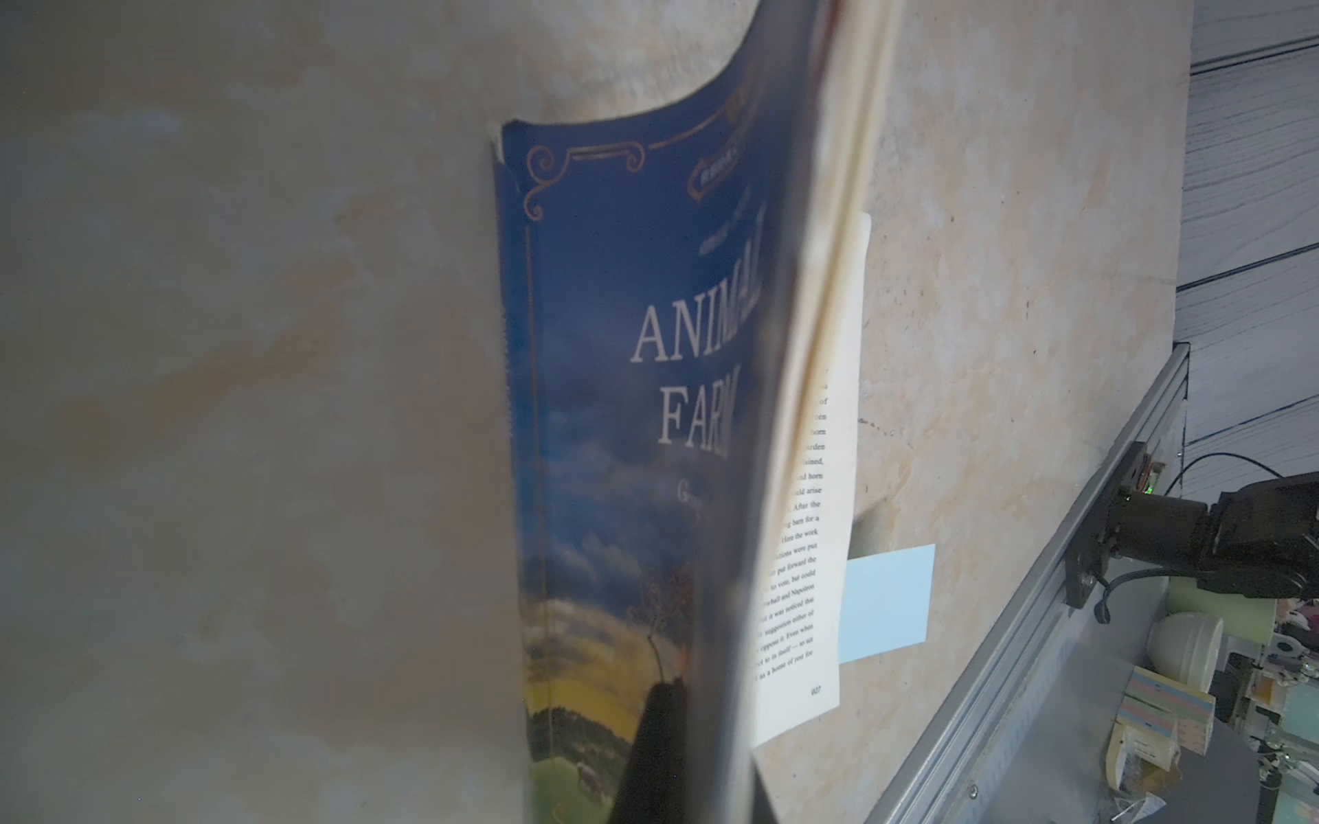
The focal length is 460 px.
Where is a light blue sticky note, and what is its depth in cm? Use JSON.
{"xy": [890, 579], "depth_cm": 25.1}
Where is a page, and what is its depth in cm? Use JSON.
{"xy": [804, 599], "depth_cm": 21.1}
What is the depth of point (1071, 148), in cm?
31.0
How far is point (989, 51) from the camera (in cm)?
23.9
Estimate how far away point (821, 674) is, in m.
0.227
